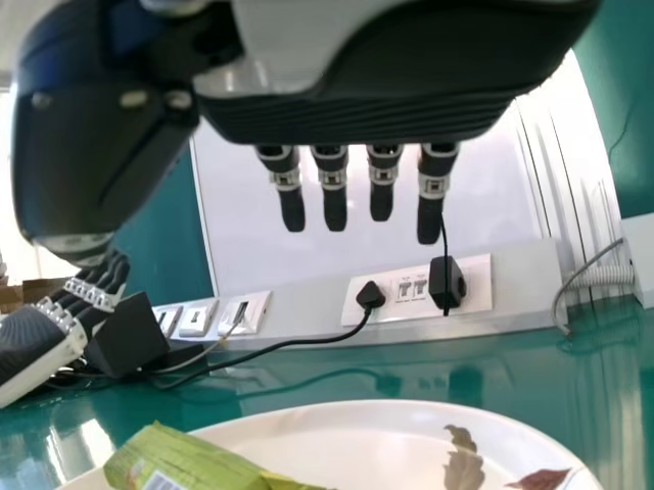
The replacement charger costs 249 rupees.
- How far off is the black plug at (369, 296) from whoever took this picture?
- Roughly 53.4 centimeters.
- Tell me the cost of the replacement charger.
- The replacement charger costs 249 rupees.
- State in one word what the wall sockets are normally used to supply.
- Electricity
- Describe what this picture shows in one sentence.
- Black robotic fingers hang above a shiny green surface with a white dish holding a green packet, with plugs and sockets on the panel behind.
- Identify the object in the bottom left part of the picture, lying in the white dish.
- It is a green packet with a barcode on it.
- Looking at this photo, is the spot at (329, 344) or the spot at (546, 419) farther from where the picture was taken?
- The spot at (329, 344).
